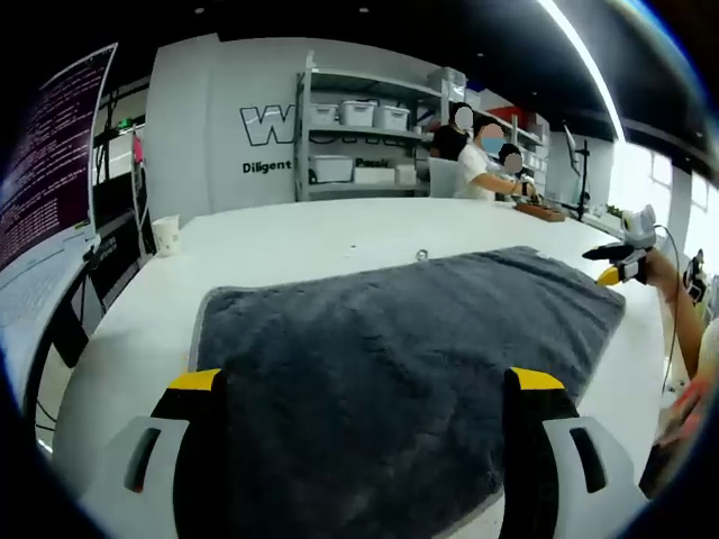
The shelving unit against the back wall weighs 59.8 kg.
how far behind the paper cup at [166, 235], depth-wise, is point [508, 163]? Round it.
Just about 138 cm.
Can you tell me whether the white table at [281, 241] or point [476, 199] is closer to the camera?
The white table at [281, 241] is closest.
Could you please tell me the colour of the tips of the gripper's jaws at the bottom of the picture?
The tips of the gripper's jaws are yellow.
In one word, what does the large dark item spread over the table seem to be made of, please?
Fabric
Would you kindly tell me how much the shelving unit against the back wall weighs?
59.8 kg
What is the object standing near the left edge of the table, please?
A paper cup
